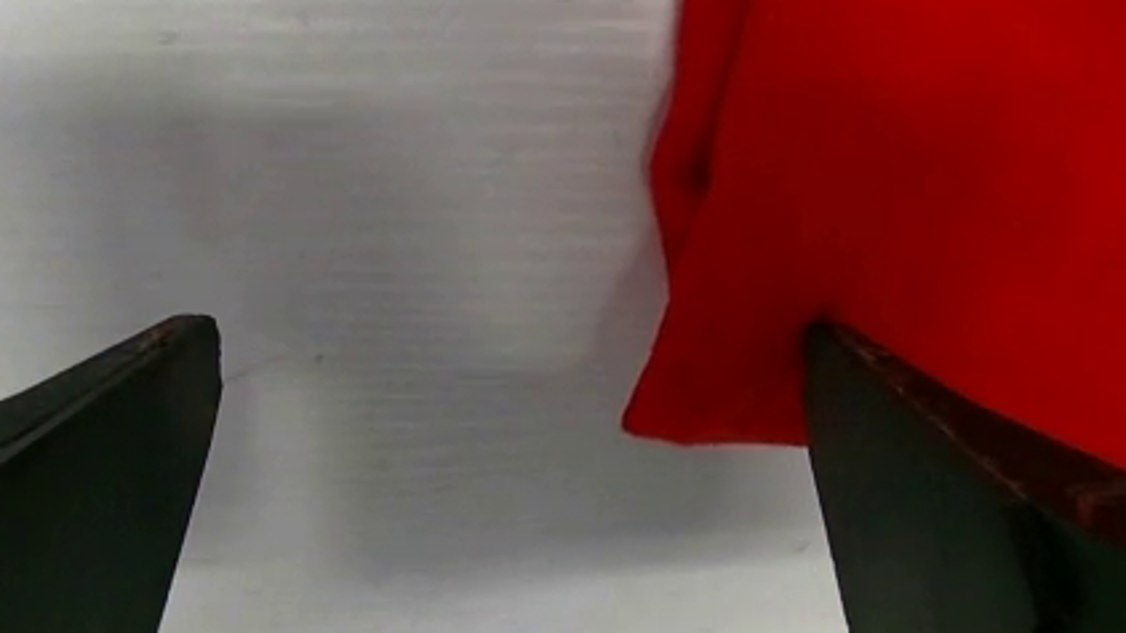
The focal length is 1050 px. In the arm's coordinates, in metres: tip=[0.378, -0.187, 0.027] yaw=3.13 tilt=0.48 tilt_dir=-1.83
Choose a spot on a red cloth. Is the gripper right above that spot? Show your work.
Red cloth: at (1047, 94)
Spot straight below the gripper: (497, 295)
Gap right in the image ≈ 0.078 m
Gap up in the image ≈ 0.033 m
Image right, in the arm's axes = (cos(yaw), sin(yaw)) = (cos(3.13), sin(3.13)) = (-1.000, 0.012)
Image up, in the arm's axes = (-sin(yaw), cos(yaw)) = (-0.012, -1.000)
Move = gap right * image right + gap up * image up = 0.078 * (-1.000, 0.012) + 0.033 * (-0.012, -1.000) = (-0.078, -0.032) m
New position = tip + move = (0.378, -0.187) + (-0.078, -0.032) = (0.300, -0.219) m
Length of the move = sqrt((-0.078)^2 + (-0.032)^2) = 0.084 m
Lined up (within 0.02 m)? 0.084 >= 0.02, so no
